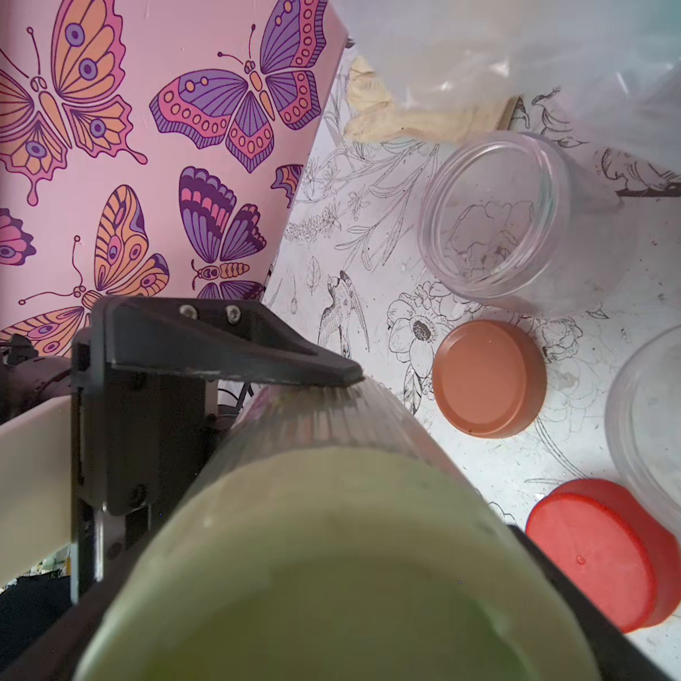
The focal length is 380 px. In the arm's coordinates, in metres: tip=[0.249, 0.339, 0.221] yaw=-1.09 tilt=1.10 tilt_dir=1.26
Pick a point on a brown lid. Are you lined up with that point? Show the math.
Brown lid: at (489, 377)
Going straight down, the gripper lands at: (641, 485)
Gap right in the image ~ -0.075 m
Gap up in the image ~ 0.063 m
Image right, in the arm's axes = (cos(yaw), sin(yaw)) = (cos(-1.09), sin(-1.09)) = (0.462, -0.887)
Image up, in the arm's axes = (-sin(yaw), cos(yaw)) = (0.887, 0.462)
Move = gap right * image right + gap up * image up = -0.075 * (0.462, -0.887) + 0.063 * (0.887, 0.462) = (0.021, 0.096) m
Goal = tip + move = (0.249, 0.339) + (0.021, 0.096) = (0.270, 0.435) m
Length of the move = sqrt(0.021**2 + 0.096**2) = 0.098 m
Lined up (within 0.02 m)? 0.098 >= 0.02, so no
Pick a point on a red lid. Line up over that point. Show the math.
Red lid: at (591, 528)
Going straight down, the gripper lands at: (641, 485)
Gap right in the image ~ -0.016 m
Gap up in the image ~ -0.020 m
Image right, in the arm's axes = (cos(yaw), sin(yaw)) = (cos(-1.09), sin(-1.09)) = (0.462, -0.887)
Image up, in the arm's axes = (-sin(yaw), cos(yaw)) = (0.887, 0.462)
Move = gap right * image right + gap up * image up = -0.016 * (0.462, -0.887) + (-0.020) * (0.887, 0.462) = (-0.025, 0.005) m
Goal = tip + move = (0.249, 0.339) + (-0.025, 0.005) = (0.224, 0.344) m
Length of the move = sqrt((-0.025)**2 + 0.005**2) = 0.025 m
Lined up before the move (within 0.02 m)? 0.025 >= 0.02, so no
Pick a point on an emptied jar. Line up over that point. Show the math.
Emptied jar: at (527, 239)
Going straight down, the gripper lands at: (641, 485)
Gap right in the image ~ 0.005 m (as if seen from straight overhead; perspective puts the point's pixel left of the landing spot)
Gap up in the image ~ 0.107 m
Image right, in the arm's axes = (cos(yaw), sin(yaw)) = (cos(-1.09), sin(-1.09)) = (0.462, -0.887)
Image up, in the arm's axes = (-sin(yaw), cos(yaw)) = (0.887, 0.462)
Move = gap right * image right + gap up * image up = 0.005 * (0.462, -0.887) + 0.107 * (0.887, 0.462) = (0.097, 0.045) m
Goal = tip + move = (0.249, 0.339) + (0.097, 0.045) = (0.346, 0.384) m
Length of the move = sqrt(0.097**2 + 0.045**2) = 0.107 m
Lined up before the move (within 0.02 m)? 0.107 >= 0.02, so no
